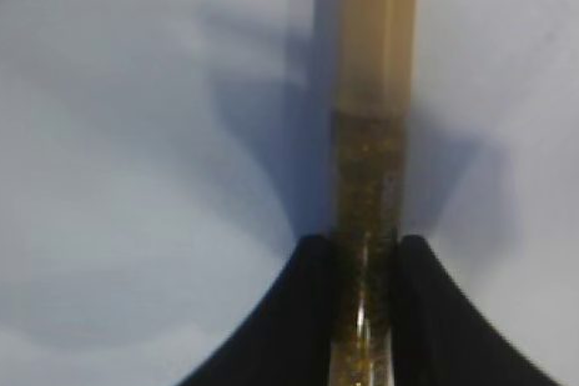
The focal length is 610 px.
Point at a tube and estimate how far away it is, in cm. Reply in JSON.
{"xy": [374, 88], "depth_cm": 10.3}
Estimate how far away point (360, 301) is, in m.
0.11
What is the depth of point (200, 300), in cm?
12.4
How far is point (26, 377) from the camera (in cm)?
12.6
